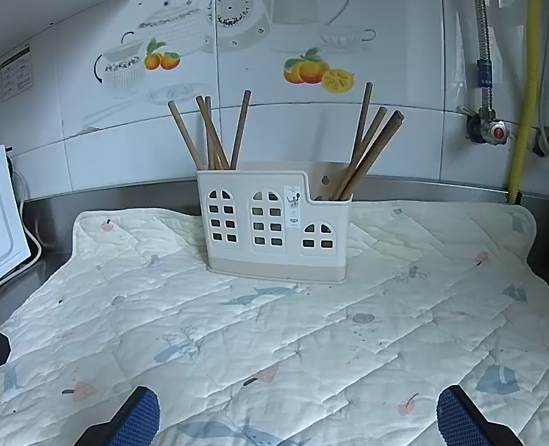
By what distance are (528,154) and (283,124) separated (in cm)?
38.1

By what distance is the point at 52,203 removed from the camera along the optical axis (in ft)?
2.018

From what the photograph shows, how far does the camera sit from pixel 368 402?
238 mm

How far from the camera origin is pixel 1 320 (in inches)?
16.00

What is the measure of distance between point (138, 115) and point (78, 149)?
0.504ft

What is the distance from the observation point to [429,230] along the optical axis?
1.534 ft

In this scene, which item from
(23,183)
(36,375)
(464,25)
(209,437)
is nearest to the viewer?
(209,437)

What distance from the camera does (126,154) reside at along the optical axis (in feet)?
1.845

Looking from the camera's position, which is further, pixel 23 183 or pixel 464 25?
pixel 23 183

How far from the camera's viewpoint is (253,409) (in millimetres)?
240

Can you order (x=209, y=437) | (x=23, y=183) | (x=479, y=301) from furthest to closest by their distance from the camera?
1. (x=23, y=183)
2. (x=479, y=301)
3. (x=209, y=437)

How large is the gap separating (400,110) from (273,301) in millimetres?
323

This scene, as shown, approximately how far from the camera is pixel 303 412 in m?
0.235

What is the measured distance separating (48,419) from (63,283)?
0.960 feet

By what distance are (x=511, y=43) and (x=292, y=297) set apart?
1.633 feet

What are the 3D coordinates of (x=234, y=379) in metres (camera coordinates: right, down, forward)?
(-0.037, 0.134, 0.275)

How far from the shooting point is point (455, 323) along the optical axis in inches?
12.77

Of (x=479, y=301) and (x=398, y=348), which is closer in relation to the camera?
(x=398, y=348)

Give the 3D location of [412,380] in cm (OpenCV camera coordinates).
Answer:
(11.9, 13.1, 25.5)

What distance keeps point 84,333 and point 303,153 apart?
15.21 inches

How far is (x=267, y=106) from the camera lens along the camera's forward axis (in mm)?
496

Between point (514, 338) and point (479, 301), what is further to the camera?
point (479, 301)

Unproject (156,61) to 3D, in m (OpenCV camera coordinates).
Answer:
(-0.191, -0.271, 0.497)
